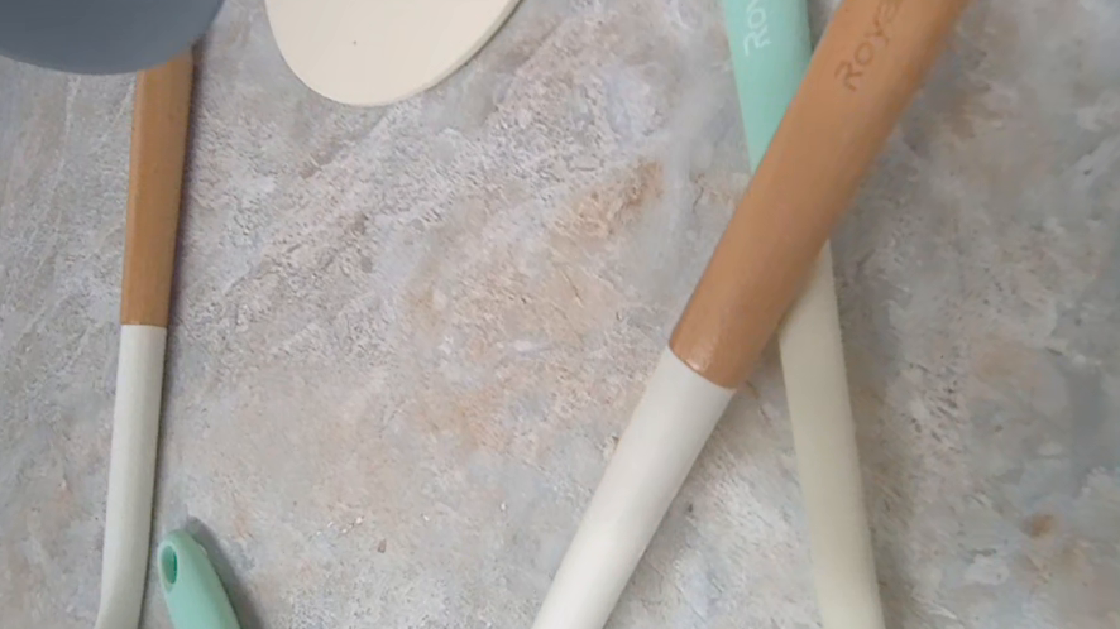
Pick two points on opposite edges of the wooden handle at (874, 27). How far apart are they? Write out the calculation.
Actual span ≈ 2.0 cm
Edge pixels: (838, 7), (933, 61)
Apparent span = √((933 - 838)² + (61 - 7)²) = 109 px
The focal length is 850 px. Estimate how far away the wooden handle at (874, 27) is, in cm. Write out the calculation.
Depth = focal length · actual span / apparent span = 850 · 2.0 / 109 = 15.6 cm
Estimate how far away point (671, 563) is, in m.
0.207
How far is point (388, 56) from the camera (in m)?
0.277
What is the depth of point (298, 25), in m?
0.303
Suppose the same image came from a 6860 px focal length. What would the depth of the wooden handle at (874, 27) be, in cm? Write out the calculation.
Depth = focal length · actual span / apparent span = 6860 · 2.0 / 109 = 125.9 cm
